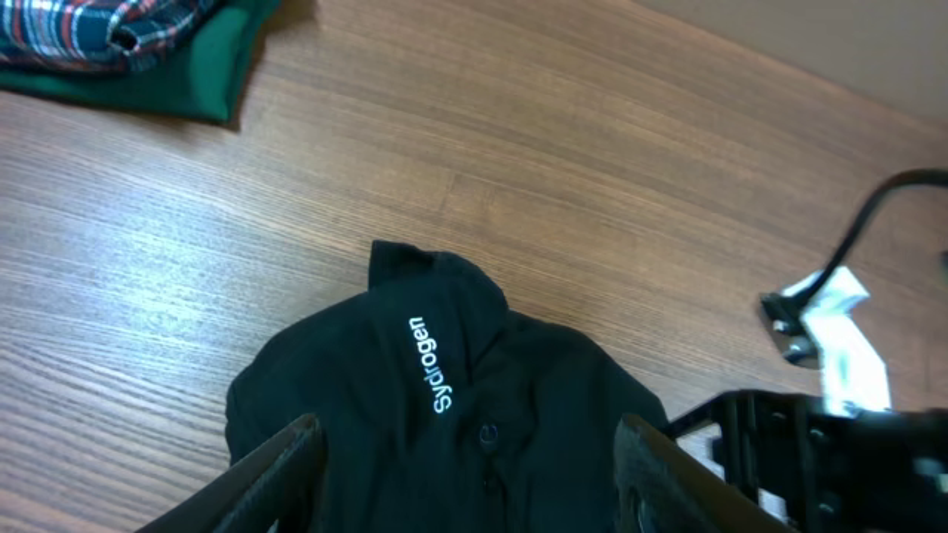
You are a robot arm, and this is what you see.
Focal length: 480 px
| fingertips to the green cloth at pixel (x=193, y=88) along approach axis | 305 mm |
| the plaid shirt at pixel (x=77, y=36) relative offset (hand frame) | 251 mm left, 71 mm up and 263 mm forward |
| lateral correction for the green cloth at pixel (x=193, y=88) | 209 mm left |
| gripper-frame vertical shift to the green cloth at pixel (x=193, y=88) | 36 mm up |
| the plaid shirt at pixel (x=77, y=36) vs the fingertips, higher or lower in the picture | higher |
